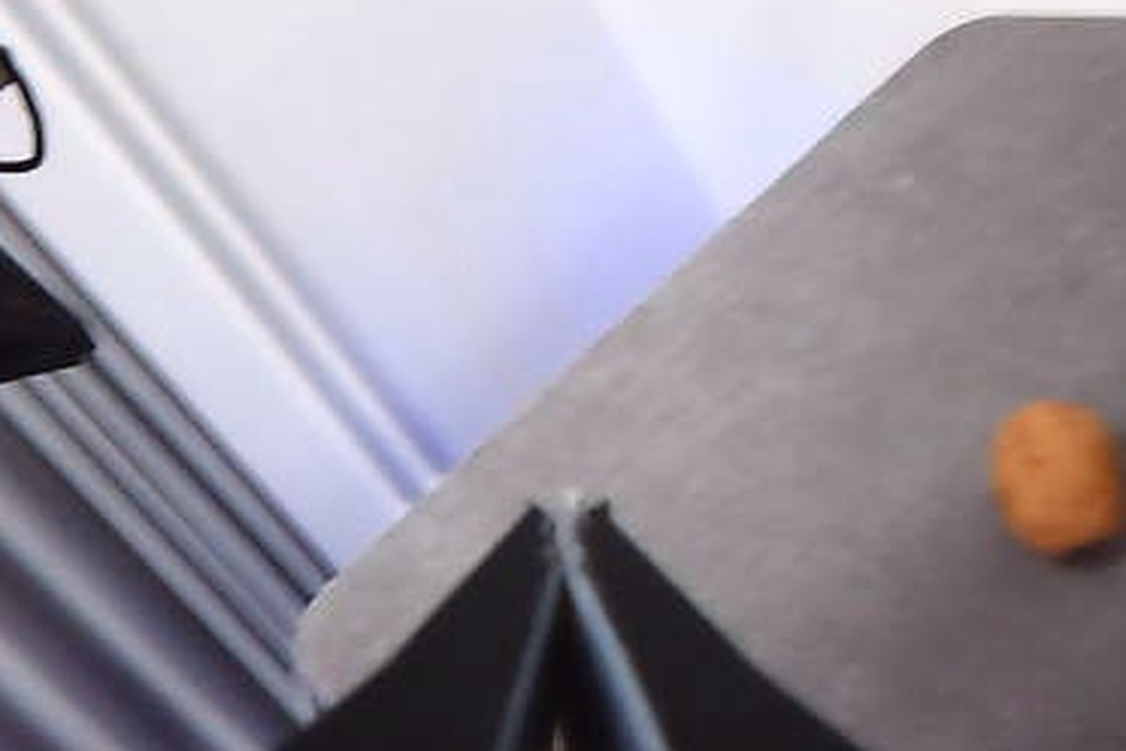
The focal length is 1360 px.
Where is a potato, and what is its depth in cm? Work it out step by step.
Location: (1060, 473)
Edges: (1062, 401), (1062, 561)
Size in the image = 561 - 401 = 160 px
Real size: about 7.7 cm
Depth = focal length * real size / size in the image = 1360 * 7.7 / 160 = 65.5 cm
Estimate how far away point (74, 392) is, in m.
1.50
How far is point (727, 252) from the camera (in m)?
1.04
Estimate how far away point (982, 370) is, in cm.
79.6
